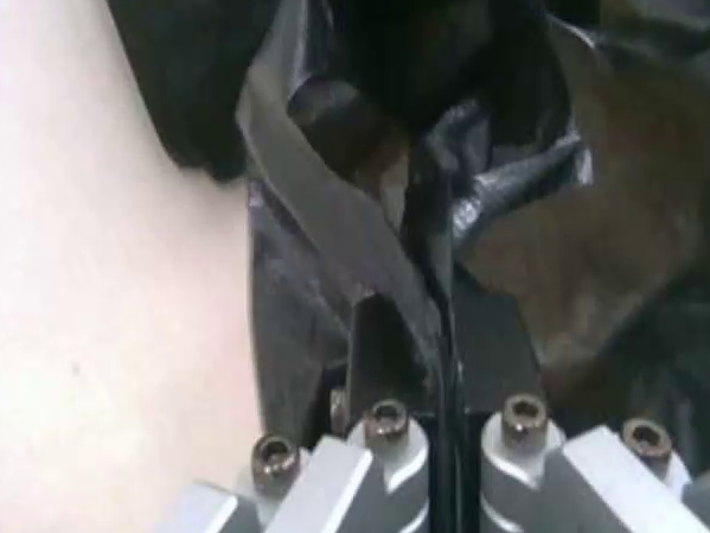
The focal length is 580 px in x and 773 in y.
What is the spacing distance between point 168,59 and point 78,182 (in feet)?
0.343

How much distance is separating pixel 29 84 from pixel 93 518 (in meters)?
0.279

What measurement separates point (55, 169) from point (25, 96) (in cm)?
4.0

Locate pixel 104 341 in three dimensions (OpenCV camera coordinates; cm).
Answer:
(-19.1, 4.3, 45.7)

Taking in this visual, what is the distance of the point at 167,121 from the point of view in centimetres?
37.5

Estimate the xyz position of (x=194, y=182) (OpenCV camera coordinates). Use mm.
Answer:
(-120, -48, 446)

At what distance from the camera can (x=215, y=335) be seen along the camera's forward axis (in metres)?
0.498

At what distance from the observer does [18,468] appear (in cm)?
46.2

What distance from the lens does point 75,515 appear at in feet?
1.633

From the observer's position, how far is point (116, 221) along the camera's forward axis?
0.430 meters

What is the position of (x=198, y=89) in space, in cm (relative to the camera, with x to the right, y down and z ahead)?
(-9.9, -8.5, 37.3)

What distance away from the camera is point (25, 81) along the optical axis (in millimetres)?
373

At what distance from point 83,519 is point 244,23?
342 millimetres

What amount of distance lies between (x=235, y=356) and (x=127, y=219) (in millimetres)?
134

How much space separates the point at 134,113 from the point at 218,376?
7.37 inches

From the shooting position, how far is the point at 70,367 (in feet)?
1.485

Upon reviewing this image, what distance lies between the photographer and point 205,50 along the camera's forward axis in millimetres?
367

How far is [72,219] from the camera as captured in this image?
0.416 meters
